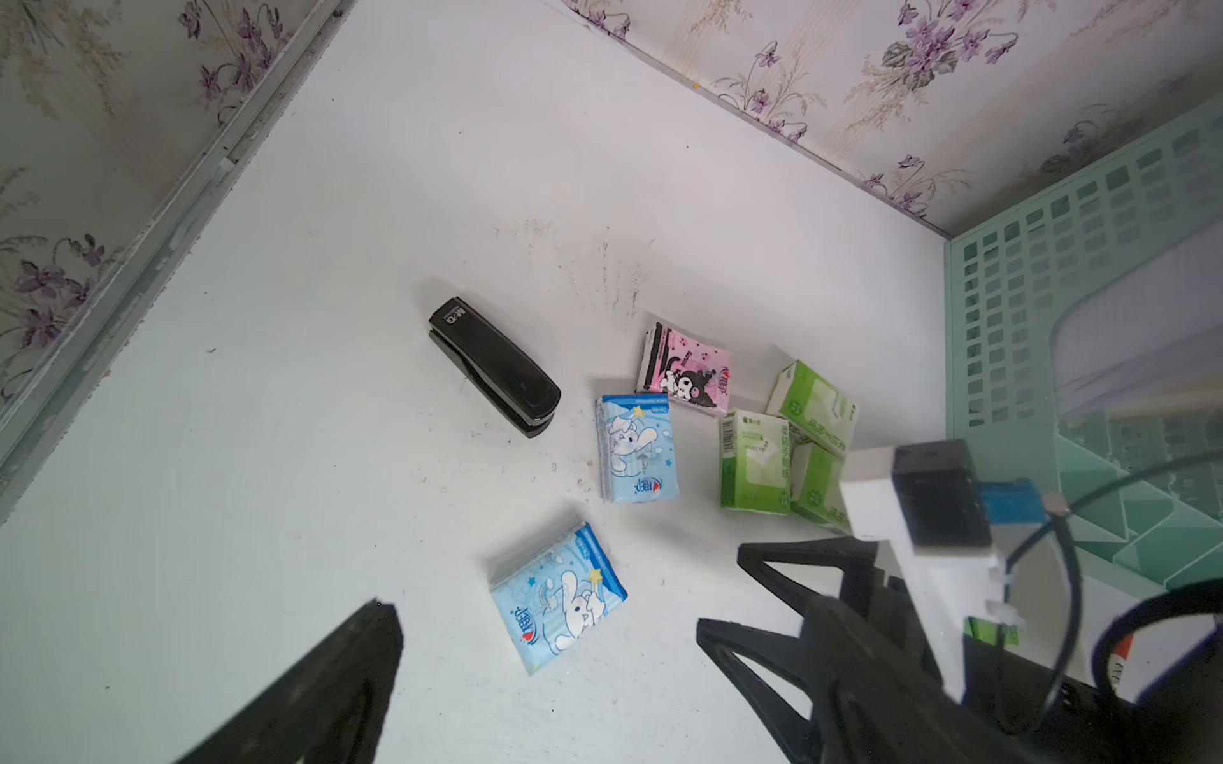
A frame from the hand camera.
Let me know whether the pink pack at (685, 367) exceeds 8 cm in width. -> no
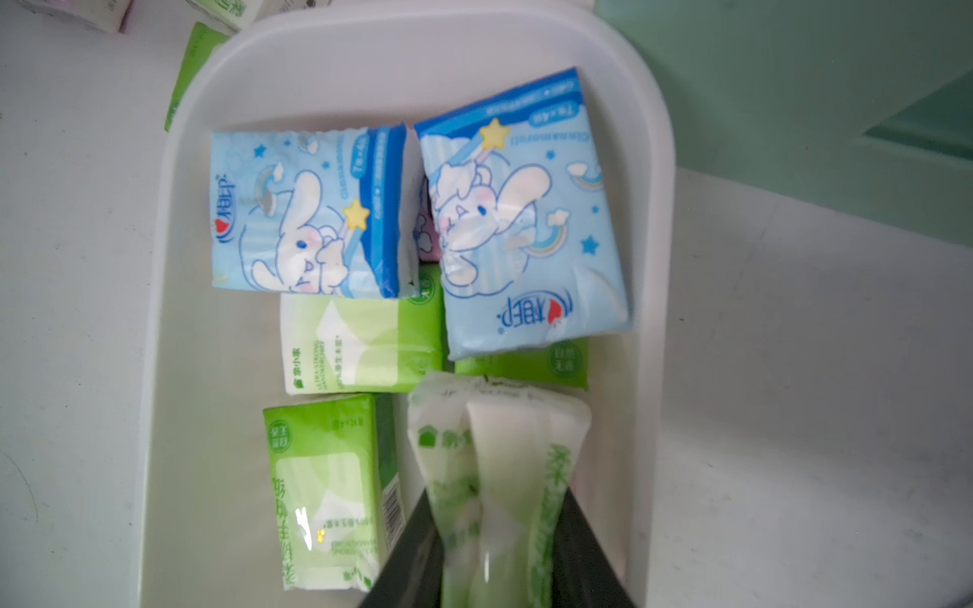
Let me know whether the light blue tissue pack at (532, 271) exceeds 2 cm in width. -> yes
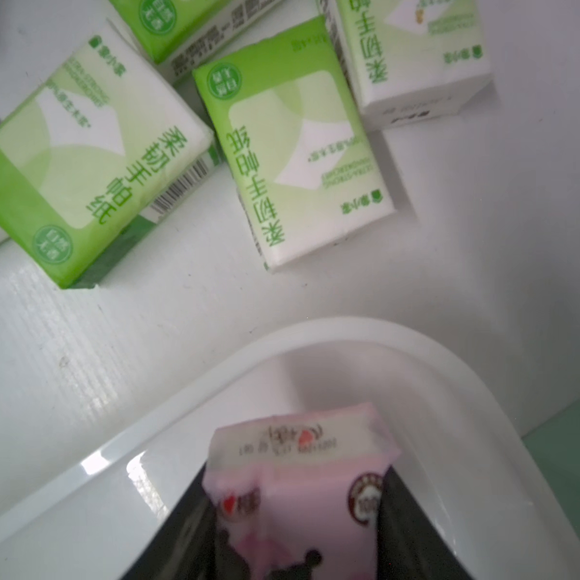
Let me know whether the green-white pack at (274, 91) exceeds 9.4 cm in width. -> no
